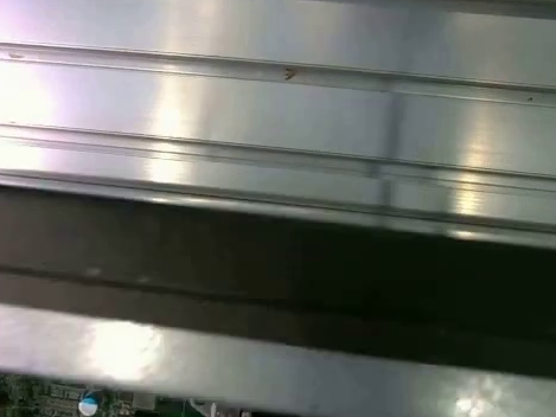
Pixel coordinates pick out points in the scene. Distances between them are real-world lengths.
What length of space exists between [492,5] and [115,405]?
0.24 meters

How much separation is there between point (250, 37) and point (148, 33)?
0.05 m

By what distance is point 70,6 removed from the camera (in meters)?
0.21

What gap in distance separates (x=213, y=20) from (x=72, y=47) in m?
0.07

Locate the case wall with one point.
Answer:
(248, 94)

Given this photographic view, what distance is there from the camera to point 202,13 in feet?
0.69

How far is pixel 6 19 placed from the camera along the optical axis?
0.21 metres

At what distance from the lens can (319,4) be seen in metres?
0.21

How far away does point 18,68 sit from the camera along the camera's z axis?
0.21 meters

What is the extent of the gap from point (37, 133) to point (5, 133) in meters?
0.02

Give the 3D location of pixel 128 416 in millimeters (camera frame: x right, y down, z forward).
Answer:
(-63, 89, 192)

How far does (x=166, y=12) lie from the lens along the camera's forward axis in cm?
21.2

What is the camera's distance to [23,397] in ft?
0.63

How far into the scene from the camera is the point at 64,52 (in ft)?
0.69

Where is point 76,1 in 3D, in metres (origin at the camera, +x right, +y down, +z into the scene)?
(-0.093, -0.095, 0.212)
